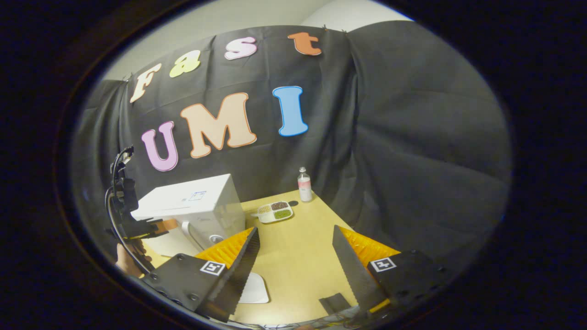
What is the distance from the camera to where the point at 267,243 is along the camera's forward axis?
445 mm

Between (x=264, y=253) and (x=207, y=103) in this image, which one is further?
(x=207, y=103)

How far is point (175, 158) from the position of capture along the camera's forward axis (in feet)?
1.95

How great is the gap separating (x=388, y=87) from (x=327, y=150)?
52.8cm

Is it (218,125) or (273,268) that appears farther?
(218,125)

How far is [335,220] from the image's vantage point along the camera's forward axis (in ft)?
1.64

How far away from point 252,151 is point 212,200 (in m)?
0.42

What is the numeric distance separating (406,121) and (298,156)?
1.887 ft

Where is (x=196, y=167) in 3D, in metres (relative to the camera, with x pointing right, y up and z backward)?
(-0.503, 0.005, -0.643)

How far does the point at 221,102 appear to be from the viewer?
1.923ft

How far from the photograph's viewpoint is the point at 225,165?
0.68m

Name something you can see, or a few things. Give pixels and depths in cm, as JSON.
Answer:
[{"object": "bottle", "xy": [304, 184], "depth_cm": 64.0}, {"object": "divided tray", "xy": [275, 211], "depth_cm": 62.4}, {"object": "microwave oven", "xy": [197, 206], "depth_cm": 30.0}, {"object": "desk", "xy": [298, 256], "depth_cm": 36.7}]

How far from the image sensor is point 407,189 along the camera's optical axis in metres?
0.50

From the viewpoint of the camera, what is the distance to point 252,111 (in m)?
0.64

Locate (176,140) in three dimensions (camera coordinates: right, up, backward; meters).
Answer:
(-0.609, 0.166, -0.573)

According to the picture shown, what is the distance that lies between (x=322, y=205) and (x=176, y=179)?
0.79 metres

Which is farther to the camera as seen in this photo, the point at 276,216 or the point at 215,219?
the point at 276,216

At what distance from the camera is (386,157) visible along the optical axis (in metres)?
0.60
